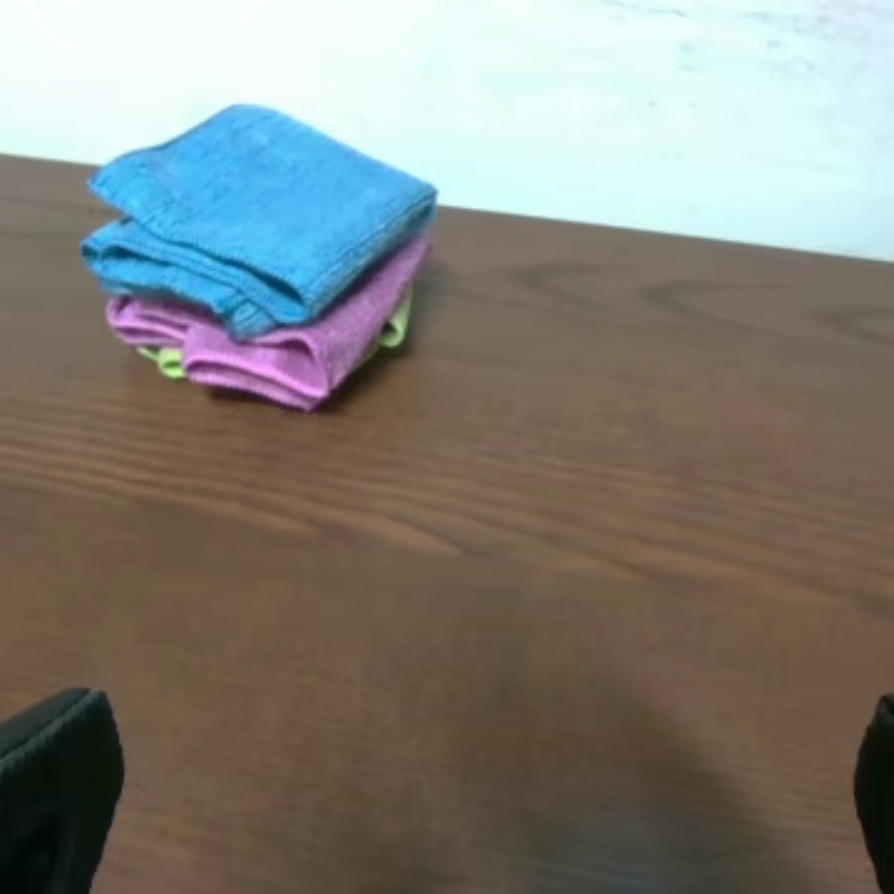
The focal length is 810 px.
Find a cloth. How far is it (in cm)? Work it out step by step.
Location: (264, 212)
Opposite edges: (102, 166), (367, 267)
Span in pixels = sqrt((367 - 102)^2 + (267 - 166)^2) = 284 px
True span ≈ 13.2 cm
Distance = focal length * true span / span in pixels = 810 * 13.2 / 284 = 37.6 cm
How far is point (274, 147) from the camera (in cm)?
41.9
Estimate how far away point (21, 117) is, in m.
0.635
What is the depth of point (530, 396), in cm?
42.1
